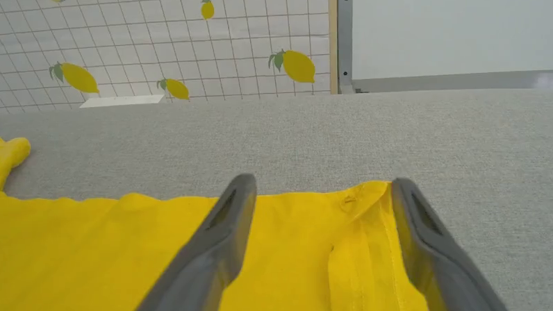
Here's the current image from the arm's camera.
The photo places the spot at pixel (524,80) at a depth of 103.2 centimeters.
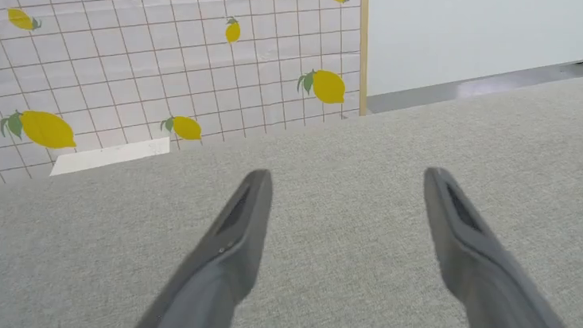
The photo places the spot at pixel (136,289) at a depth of 22.5 centimeters.
